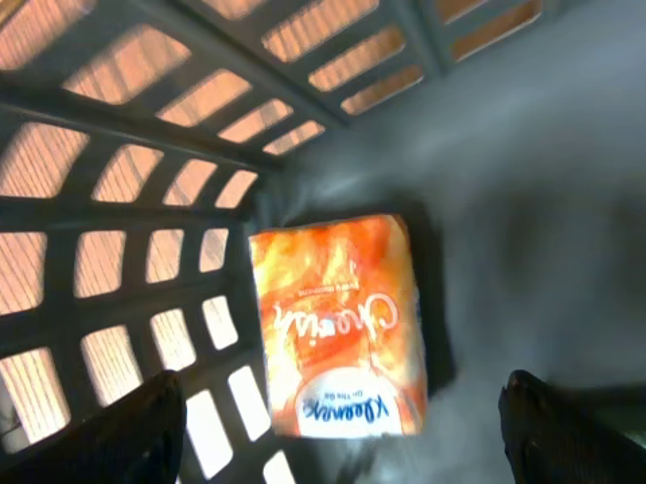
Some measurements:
I can touch the small packet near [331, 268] with my fingertips by moving 2 millimeters to the left, 0 millimeters up and 57 millimeters forward.
